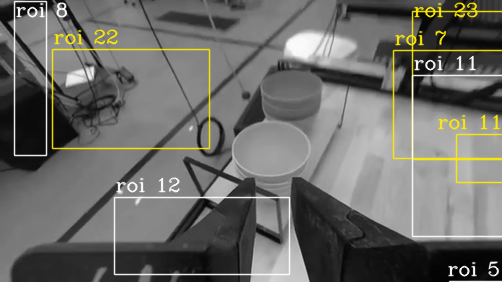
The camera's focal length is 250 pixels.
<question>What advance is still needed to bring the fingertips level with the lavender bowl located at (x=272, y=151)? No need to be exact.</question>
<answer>0.37 m.</answer>
